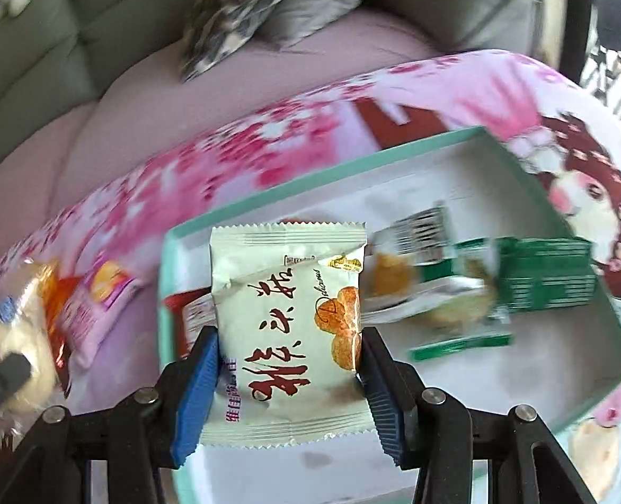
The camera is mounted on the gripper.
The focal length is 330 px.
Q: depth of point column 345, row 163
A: 25.4cm
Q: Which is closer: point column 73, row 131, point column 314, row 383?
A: Point column 314, row 383
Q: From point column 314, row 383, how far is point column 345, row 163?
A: 19.1cm
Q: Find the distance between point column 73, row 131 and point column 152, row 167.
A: 55.2cm
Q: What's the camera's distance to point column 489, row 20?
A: 34.6cm
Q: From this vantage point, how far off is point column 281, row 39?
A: 43.7cm
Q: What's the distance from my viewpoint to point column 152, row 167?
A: 36.9cm
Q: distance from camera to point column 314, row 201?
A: 27.1cm
